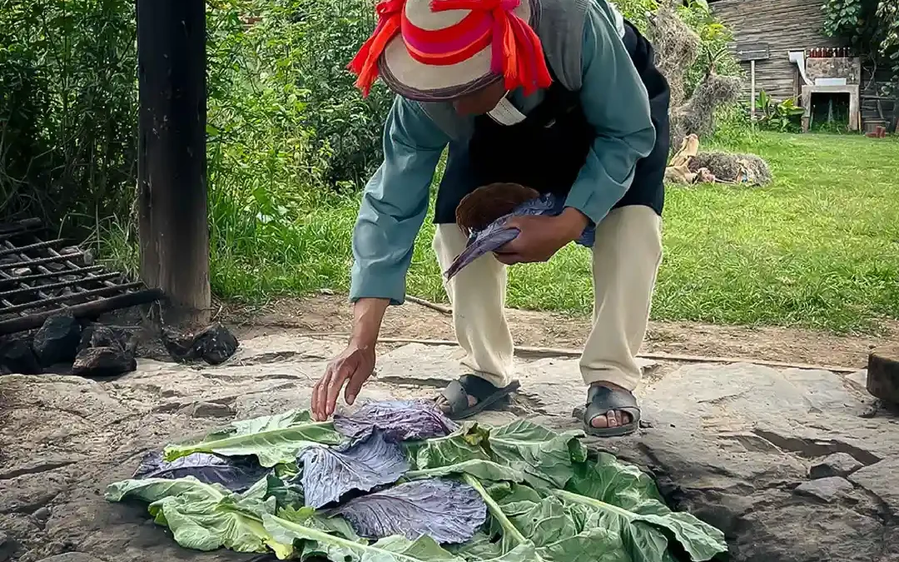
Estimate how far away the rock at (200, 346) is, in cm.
401.6
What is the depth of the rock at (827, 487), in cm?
256.0
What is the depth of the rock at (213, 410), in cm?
319.7
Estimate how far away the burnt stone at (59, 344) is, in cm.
388.7
